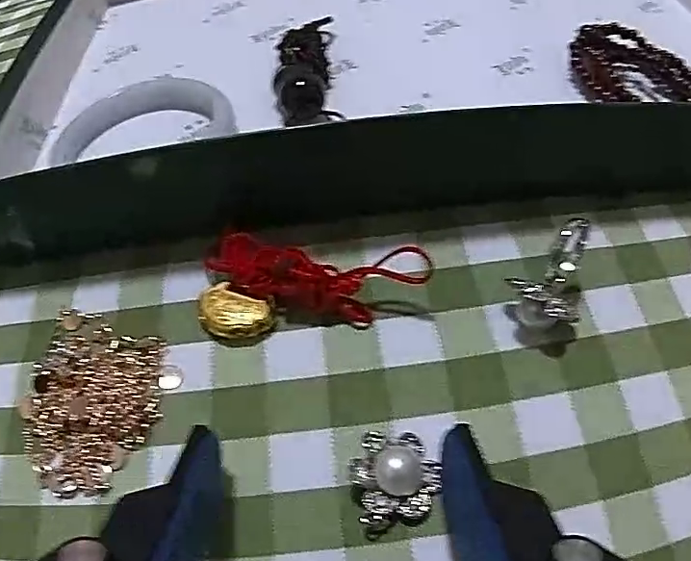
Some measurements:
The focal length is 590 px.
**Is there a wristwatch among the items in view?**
No, there isn't

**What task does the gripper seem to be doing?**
Picking up or sorting jewellery

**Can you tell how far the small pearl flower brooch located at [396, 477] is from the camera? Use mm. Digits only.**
123

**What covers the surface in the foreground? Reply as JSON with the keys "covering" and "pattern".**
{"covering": "tablecloth", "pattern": "green and white checks"}

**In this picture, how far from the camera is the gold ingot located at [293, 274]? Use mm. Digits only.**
151

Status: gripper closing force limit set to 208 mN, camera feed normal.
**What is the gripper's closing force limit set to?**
208 mN

